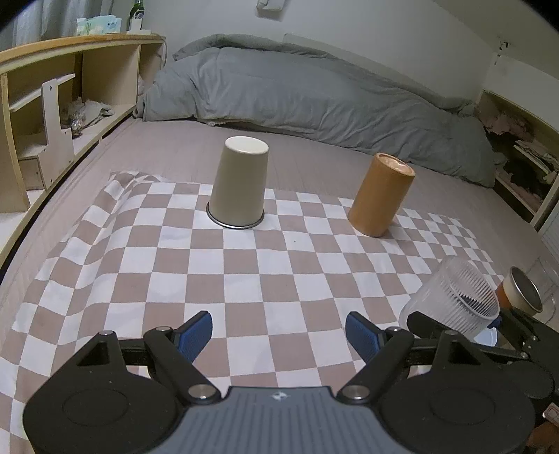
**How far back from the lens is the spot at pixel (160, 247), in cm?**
28.8 centimeters

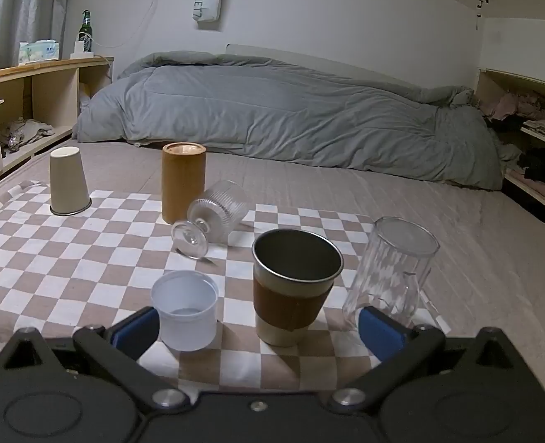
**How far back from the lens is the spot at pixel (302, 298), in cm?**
26.0 centimeters

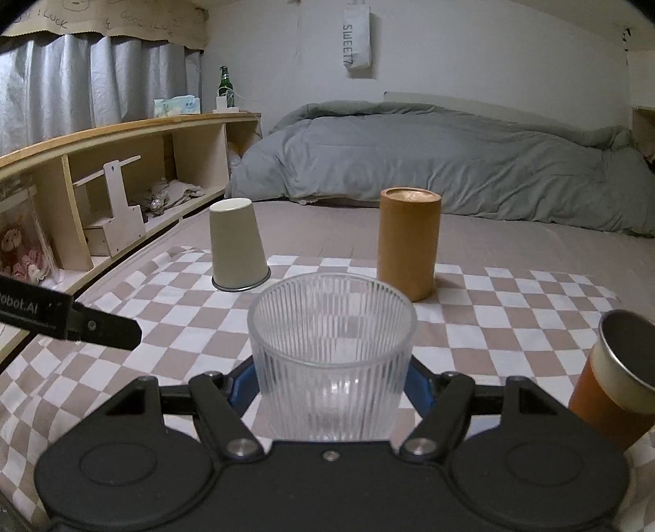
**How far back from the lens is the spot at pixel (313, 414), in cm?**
10.2 centimeters

